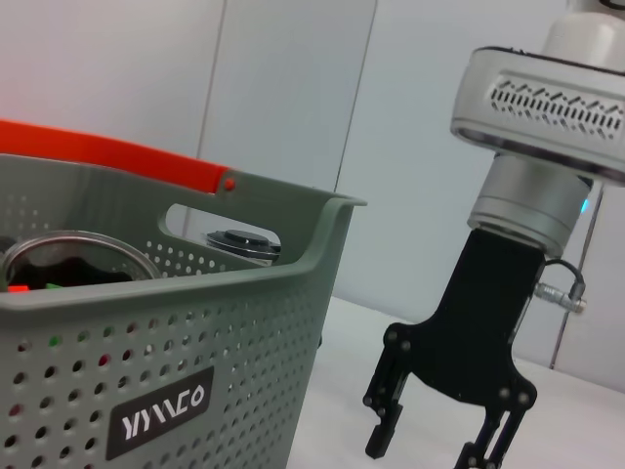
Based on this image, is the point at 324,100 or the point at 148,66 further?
the point at 324,100

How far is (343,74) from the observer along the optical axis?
92.9 cm

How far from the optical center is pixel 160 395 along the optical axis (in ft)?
0.772

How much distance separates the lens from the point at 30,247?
29.5 centimetres

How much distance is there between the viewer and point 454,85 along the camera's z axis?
3.028ft

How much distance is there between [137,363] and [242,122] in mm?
528

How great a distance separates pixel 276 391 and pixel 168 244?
18.6 cm

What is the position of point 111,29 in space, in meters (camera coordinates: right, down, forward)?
(-0.165, -0.177, 0.509)

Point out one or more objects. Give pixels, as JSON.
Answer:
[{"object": "glass cup", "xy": [79, 256]}]

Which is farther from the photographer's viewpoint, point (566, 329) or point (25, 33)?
point (566, 329)

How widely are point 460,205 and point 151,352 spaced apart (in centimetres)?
76.0

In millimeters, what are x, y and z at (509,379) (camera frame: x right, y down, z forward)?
(115, 80, 339)

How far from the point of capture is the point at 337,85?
92.1cm

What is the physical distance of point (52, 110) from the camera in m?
0.475

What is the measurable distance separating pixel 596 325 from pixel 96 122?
2.295 feet

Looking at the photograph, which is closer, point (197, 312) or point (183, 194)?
point (197, 312)

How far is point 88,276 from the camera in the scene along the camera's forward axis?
12.79 inches

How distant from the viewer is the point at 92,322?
7.72 inches
